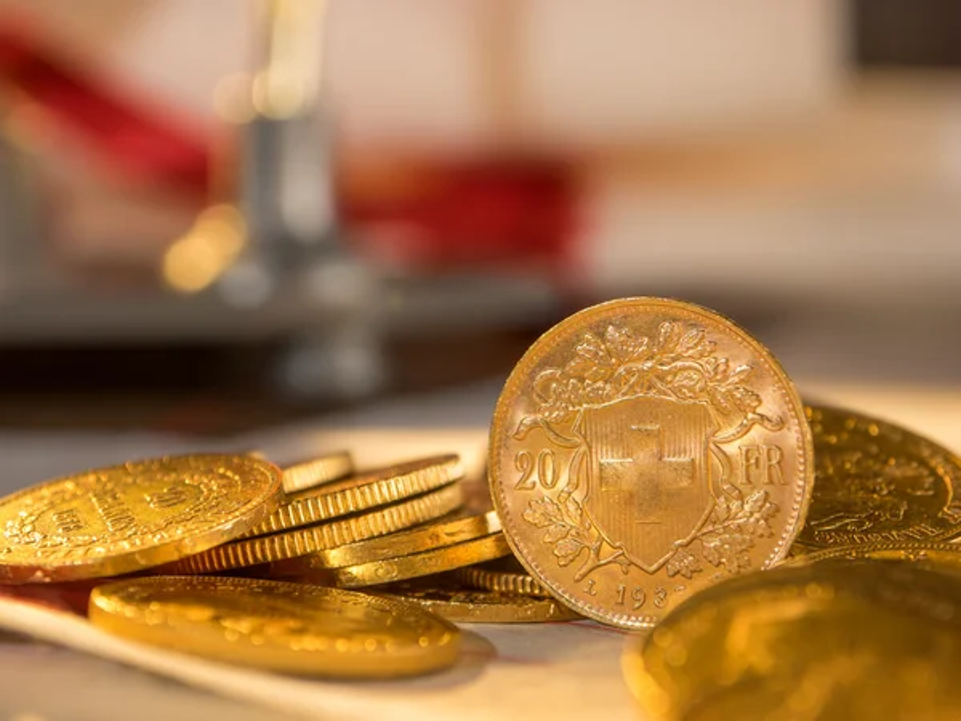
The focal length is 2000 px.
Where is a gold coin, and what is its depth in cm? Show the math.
Location: (276, 625)
Edges: (90, 603), (458, 644)
Size in pixels = √((458 - 90)² + (644 - 603)²) = 370 px
Real size ≈ 2.1 cm
Distance from the camera = focal length · real size / size in pixels = 2000 · 2.1 / 370 = 11.4 cm
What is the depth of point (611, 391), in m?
0.128
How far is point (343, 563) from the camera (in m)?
0.126
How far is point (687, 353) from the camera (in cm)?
12.7
